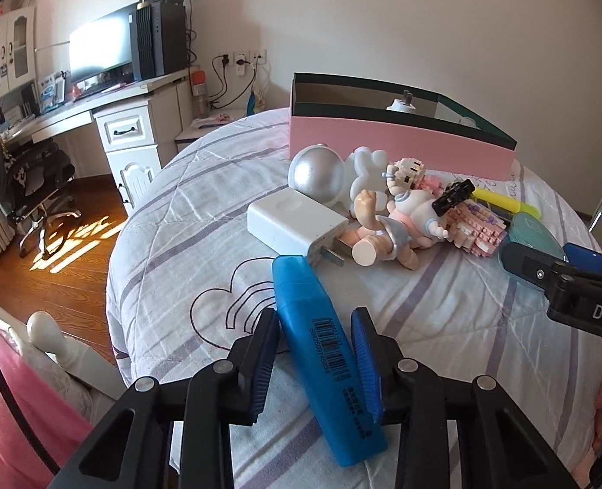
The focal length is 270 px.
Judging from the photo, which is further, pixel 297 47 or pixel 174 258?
pixel 297 47

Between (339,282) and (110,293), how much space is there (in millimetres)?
180

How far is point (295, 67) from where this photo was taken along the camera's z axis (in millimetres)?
1169

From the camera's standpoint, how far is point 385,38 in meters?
1.029

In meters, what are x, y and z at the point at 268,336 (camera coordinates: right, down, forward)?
(-0.013, 0.035, 0.096)

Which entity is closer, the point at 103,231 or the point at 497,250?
the point at 497,250

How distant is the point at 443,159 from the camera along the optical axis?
0.256 metres

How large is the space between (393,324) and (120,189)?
132.7 centimetres

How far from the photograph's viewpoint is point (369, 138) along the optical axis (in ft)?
0.799

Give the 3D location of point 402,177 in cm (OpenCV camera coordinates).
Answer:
(8.3, -5.5, 20.3)

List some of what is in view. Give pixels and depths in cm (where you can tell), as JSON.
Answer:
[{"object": "striped bedspread", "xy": [449, 330], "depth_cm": 12.0}, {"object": "office chair", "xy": [24, 187]}, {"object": "white charger", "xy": [295, 222], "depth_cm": 14.8}, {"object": "blue highlighter", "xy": [319, 352], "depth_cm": 9.7}, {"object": "silver ball", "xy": [317, 172], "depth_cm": 17.5}, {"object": "small doll", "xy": [379, 239], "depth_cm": 13.6}]

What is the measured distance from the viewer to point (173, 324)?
121 millimetres

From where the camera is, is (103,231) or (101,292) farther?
(103,231)

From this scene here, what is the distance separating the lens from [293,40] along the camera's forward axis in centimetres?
106.5

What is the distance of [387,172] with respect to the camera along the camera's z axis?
0.159m

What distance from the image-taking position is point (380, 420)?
61 mm

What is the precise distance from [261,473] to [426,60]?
1.641 metres

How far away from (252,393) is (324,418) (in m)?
0.034
